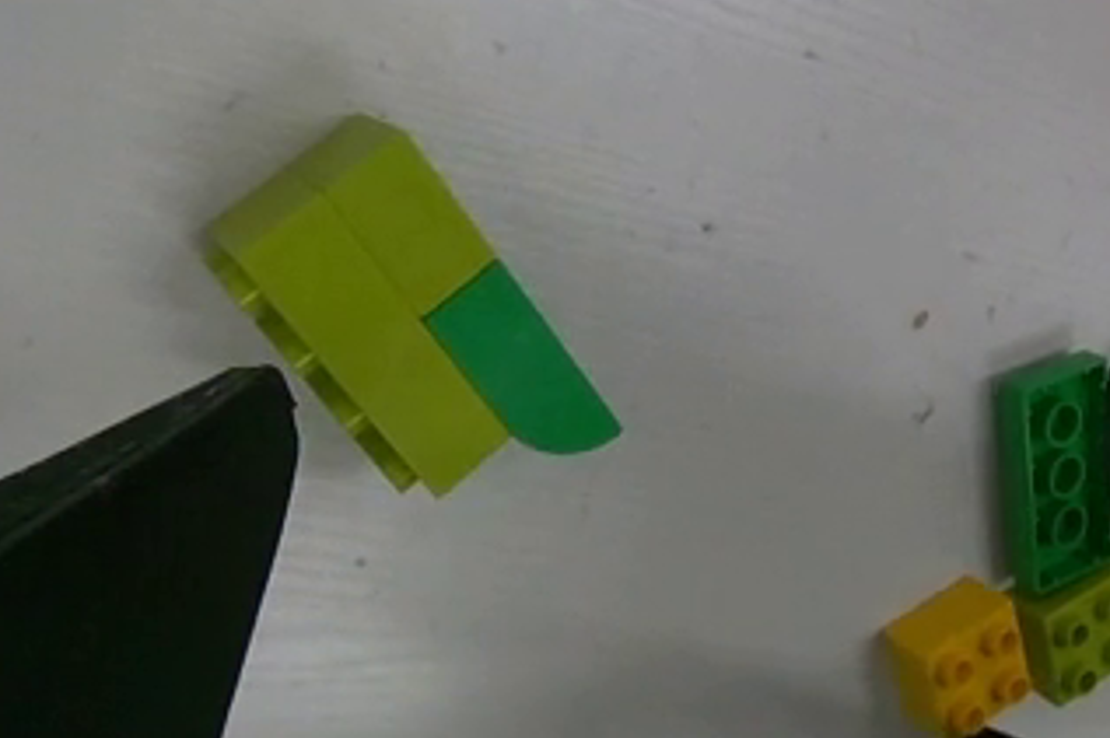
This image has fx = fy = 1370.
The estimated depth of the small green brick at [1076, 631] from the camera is 15 in.
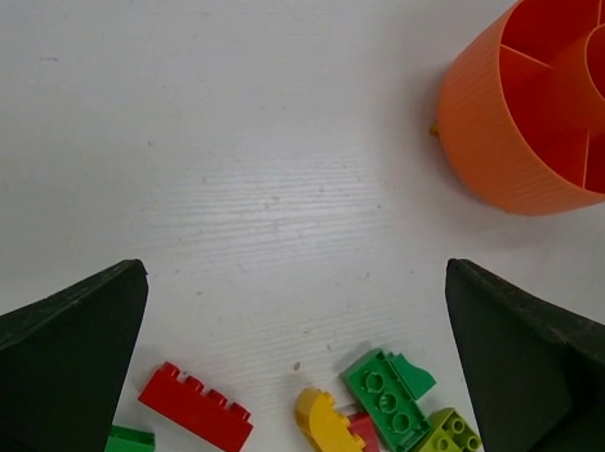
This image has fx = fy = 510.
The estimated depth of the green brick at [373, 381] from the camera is 13 in.
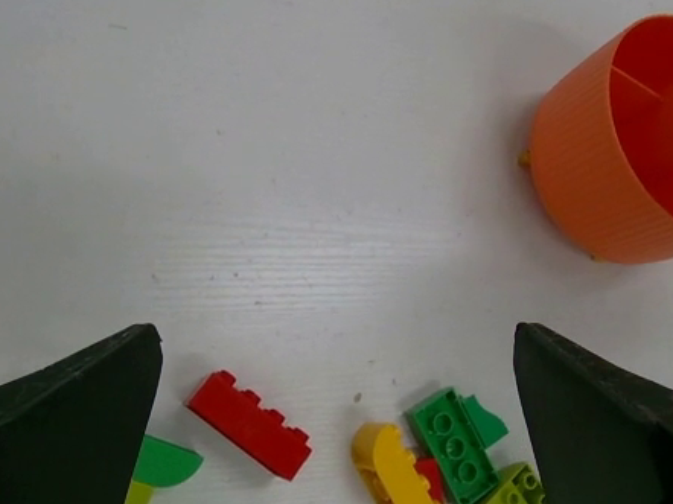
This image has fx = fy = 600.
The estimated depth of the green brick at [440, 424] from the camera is 14 in.
